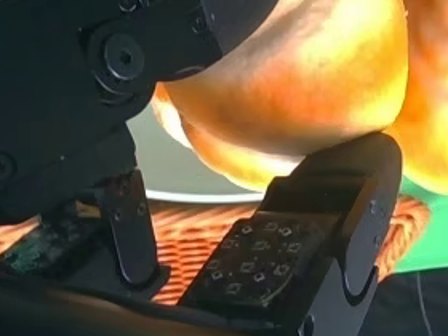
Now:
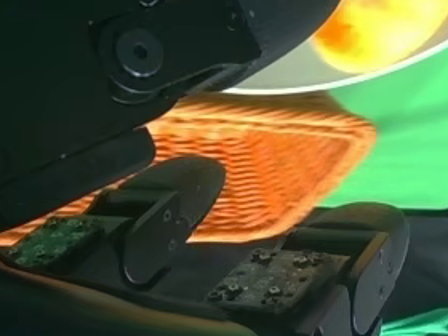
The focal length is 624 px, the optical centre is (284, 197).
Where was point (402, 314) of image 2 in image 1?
out of view
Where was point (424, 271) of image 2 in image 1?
out of view
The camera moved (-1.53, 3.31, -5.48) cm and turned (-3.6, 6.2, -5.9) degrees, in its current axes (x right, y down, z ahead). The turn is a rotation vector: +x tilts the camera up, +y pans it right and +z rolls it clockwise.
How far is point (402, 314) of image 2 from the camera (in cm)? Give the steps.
Match in image 1: out of view, so can't triangulate
Depth by eye ≈ 103.8 cm
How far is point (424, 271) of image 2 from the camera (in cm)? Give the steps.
Match in image 1: out of view, so can't triangulate
Depth by eye ≈ 108.1 cm
